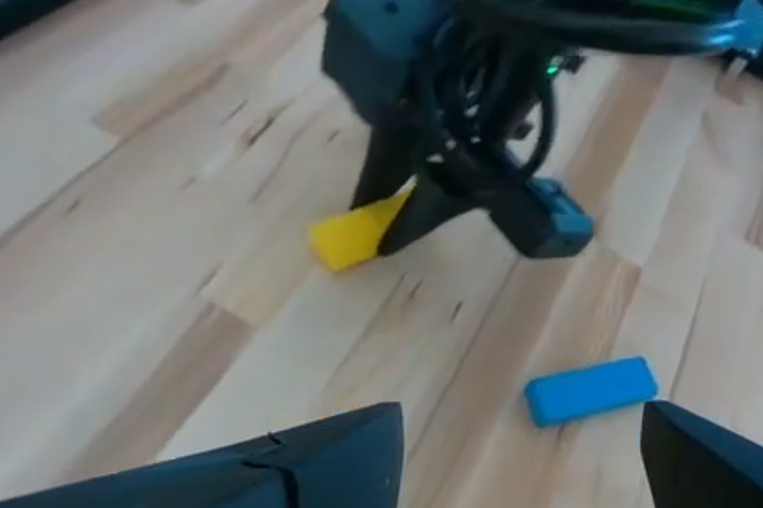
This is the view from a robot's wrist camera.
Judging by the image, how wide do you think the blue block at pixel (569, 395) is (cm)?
2.5 centimeters
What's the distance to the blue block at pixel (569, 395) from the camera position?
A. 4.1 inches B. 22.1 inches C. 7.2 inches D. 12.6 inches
D.
